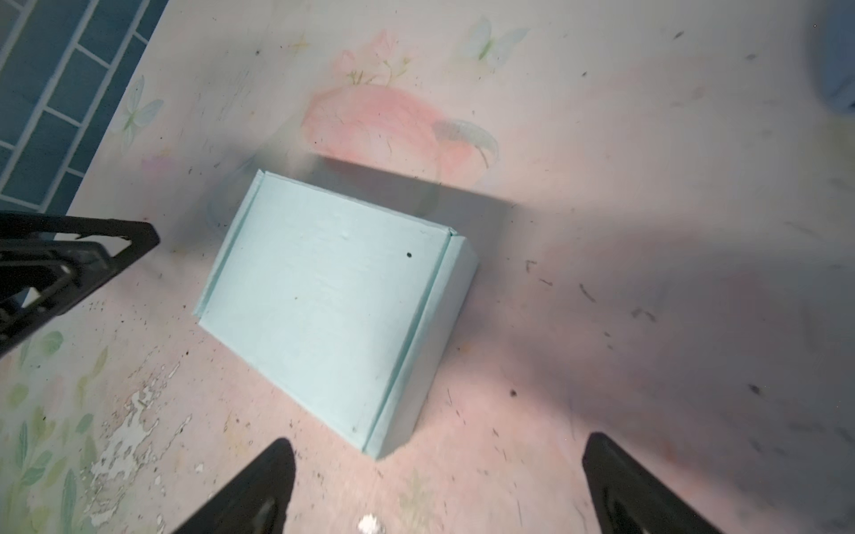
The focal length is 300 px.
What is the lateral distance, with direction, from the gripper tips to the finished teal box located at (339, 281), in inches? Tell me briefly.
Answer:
Best guess: 1.9 inches left.
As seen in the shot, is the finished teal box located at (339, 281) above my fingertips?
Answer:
Yes.
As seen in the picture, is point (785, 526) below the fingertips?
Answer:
Yes.
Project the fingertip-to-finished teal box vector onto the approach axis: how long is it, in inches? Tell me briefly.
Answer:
The finished teal box: 3.2 inches.
